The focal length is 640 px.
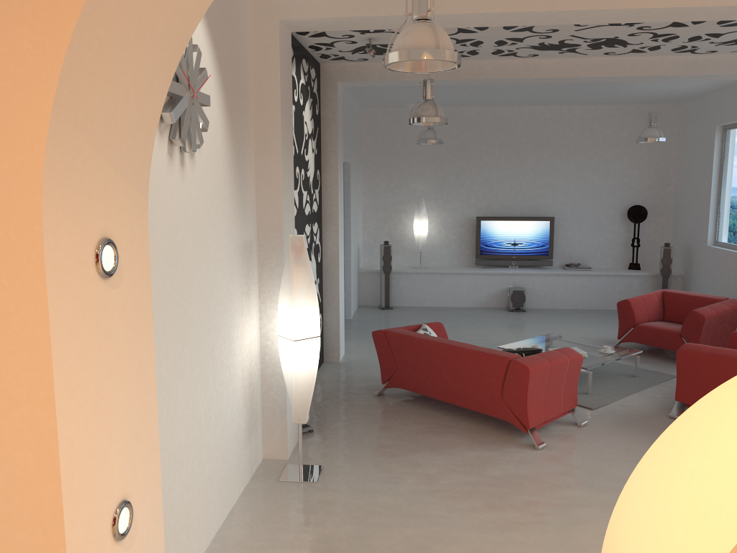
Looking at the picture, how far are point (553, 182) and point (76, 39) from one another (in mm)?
10857

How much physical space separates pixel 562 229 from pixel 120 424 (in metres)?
10.7

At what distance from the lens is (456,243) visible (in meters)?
11.7

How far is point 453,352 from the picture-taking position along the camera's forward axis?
560 cm

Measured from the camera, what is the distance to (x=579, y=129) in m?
11.2

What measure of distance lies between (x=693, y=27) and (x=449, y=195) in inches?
242

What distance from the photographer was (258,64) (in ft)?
15.1

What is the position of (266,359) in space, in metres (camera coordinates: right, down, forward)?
(-0.78, 0.64, 4.91)

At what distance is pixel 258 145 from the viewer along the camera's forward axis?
4.68 meters

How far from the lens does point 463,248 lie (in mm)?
11689

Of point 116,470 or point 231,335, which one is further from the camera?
point 231,335

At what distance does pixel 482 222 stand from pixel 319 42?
5896 millimetres

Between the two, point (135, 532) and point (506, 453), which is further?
point (506, 453)

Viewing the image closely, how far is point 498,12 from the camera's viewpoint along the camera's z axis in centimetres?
439

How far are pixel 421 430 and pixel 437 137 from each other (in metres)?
4.71

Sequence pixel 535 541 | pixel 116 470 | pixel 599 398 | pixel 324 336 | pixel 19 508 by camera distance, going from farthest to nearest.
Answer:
pixel 324 336 > pixel 599 398 > pixel 535 541 > pixel 116 470 > pixel 19 508

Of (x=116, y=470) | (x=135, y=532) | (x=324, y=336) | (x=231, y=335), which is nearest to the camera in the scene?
(x=116, y=470)

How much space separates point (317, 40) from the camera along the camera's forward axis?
20.1ft

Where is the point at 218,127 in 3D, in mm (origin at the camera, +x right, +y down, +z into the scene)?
(-916, -907, 3894)

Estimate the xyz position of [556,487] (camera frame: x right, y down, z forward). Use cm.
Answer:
(134, 150, 454)

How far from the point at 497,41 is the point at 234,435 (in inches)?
173

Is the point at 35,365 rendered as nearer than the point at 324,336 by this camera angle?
Yes

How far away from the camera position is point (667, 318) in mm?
8319
